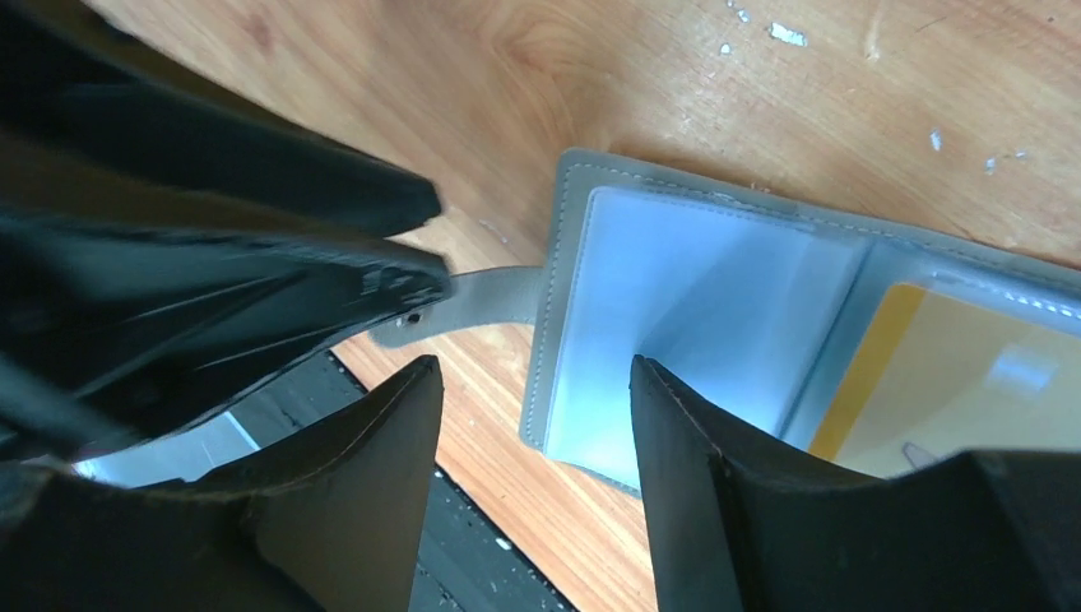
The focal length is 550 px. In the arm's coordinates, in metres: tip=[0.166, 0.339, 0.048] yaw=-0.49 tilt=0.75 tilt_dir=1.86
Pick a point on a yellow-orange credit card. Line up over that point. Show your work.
Yellow-orange credit card: at (963, 379)
Spot straight below the gripper: (550, 343)
Gap right in the picture ≈ 0.098 m
Gap up in the picture ≈ 0.014 m (measured parallel to the ground, though from here the point appears below the landing spot)
Picture right, in the arm's axes = (cos(yaw), sin(yaw)) = (cos(-0.49), sin(-0.49)) = (0.882, -0.471)
Picture up, in the arm's axes = (-sin(yaw), cos(yaw)) = (0.471, 0.882)
Move = gap right × picture right + gap up × picture up = 0.098 × (0.882, -0.471) + 0.014 × (0.471, 0.882) = (0.093, -0.034) m
Target = tip + move = (0.166, 0.339) + (0.093, -0.034) = (0.259, 0.305) m
Distance to move = √(0.093² + (-0.034)²) = 0.099 m
Lined up before the move (within 0.02 m)? 0.099 ≥ 0.02, so no
